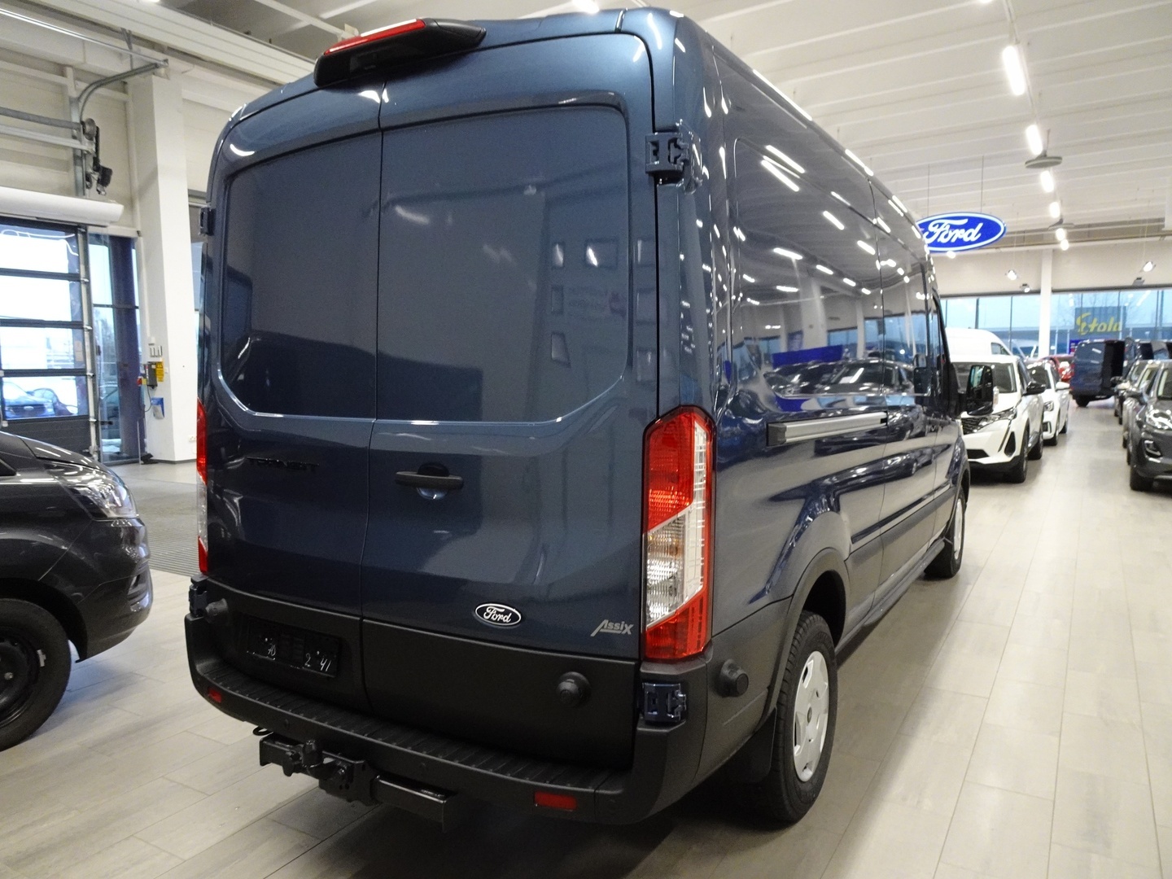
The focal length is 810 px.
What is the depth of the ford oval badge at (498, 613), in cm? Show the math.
Opposite edges: (474, 611), (521, 618)
Physical size ≈ 12.5 cm
Apparent size = √((521 - 474)² + (618 - 611)²) = 48 px
Depth = focal length · physical size / apparent size = 810 · 12.5 / 48 = 210.9 cm
